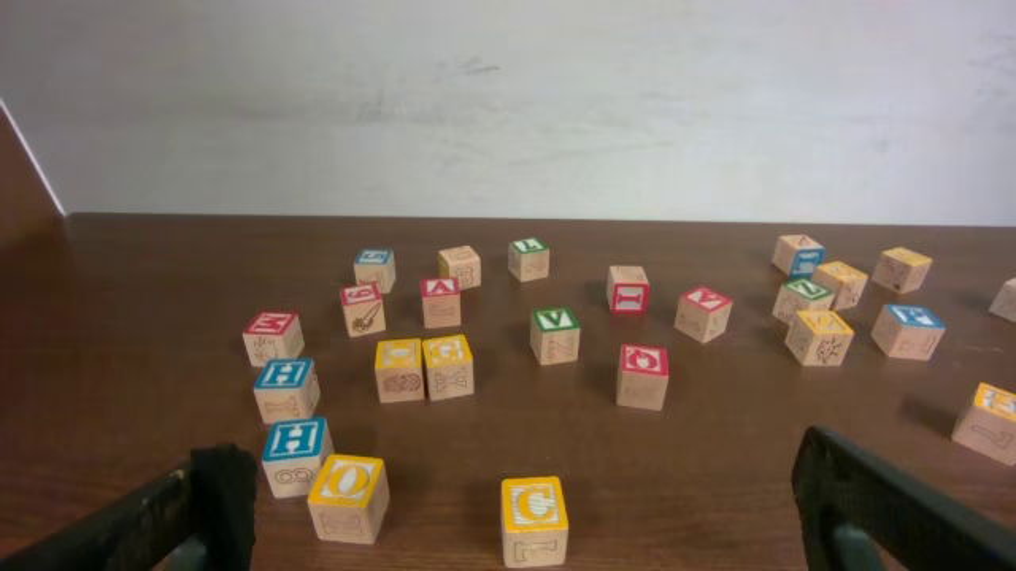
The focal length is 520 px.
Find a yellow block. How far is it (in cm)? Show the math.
Pixel: (534, 513)
Edges: (501, 506), (563, 502)
Size in the image = √((563 - 501)² + (506 - 502)²) = 62 px
True size ≈ 3.0 cm
Distance = focal length · true size / size in the image = 520 · 3.0 / 62 = 25.2 cm
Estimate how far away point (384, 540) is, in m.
0.265
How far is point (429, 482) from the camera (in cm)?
29.6
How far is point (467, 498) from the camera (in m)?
0.287
